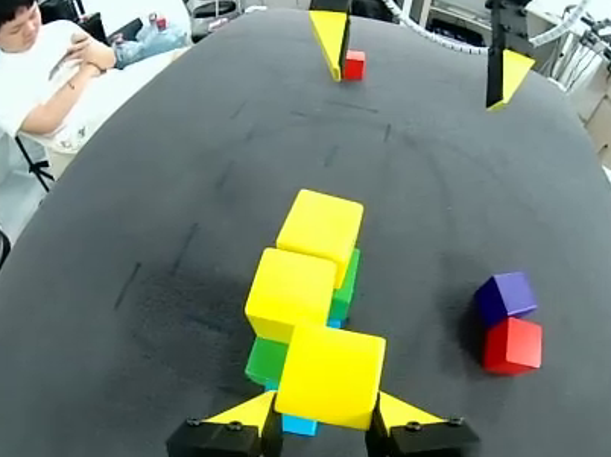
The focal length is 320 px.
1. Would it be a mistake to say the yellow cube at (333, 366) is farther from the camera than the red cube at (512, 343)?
Yes
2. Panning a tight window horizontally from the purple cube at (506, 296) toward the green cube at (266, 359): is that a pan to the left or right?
Left
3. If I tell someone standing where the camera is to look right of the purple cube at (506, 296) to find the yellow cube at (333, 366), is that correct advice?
No
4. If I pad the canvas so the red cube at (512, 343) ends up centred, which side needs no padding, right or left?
Left
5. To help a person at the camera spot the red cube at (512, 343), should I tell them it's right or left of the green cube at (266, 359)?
Right
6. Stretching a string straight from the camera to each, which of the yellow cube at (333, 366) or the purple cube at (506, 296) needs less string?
The yellow cube
